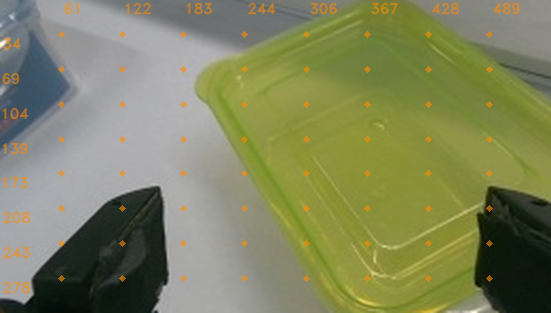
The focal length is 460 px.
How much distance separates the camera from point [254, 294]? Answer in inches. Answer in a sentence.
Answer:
The camera depth at point [254, 294] is 7.8 in.
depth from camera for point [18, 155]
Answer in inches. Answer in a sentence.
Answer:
From the viewpoint of this photo, point [18, 155] is 11.4 in away.
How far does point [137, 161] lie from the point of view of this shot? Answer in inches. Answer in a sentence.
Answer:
The estimated depth of point [137, 161] from the camera is 10.5 in.
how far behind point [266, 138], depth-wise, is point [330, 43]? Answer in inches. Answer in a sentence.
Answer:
Point [330, 43] is farther from the camera than point [266, 138] by 1.2 in.
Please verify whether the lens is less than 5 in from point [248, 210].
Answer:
nope
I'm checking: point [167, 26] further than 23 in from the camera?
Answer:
nope
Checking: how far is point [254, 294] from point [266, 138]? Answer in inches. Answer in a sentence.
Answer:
In the real scene, point [254, 294] and point [266, 138] are separated by 2.7 in, point to point.
